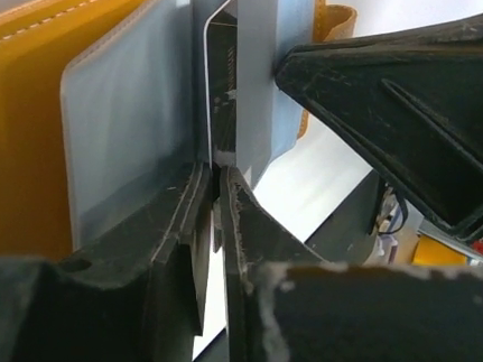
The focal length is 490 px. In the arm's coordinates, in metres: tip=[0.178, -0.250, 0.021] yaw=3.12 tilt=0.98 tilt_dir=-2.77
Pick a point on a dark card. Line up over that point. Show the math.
Dark card: pixel (221, 100)
Where the gripper would land: (214, 172)
Gap right in the picture ≈ 0.006 m
Gap up in the picture ≈ 0.023 m
Picture right, in the arm's axes = (cos(yaw), sin(yaw)) = (cos(3.12), sin(3.12)) = (-1.000, 0.022)
Picture up, in the arm's axes = (-sin(yaw), cos(yaw)) = (-0.022, -1.000)
Move = gap right · picture right + gap up · picture up = 0.006 · (-1.000, 0.022) + 0.023 · (-0.022, -1.000) = (-0.007, -0.023) m
New position = tip + move = (0.178, -0.250) + (-0.007, -0.023) = (0.171, -0.273) m
Distance to move = √((-0.007)² + (-0.023)²) = 0.024 m
Lined up before the move (within 0.02 m)? 0.024 ≥ 0.02, so no
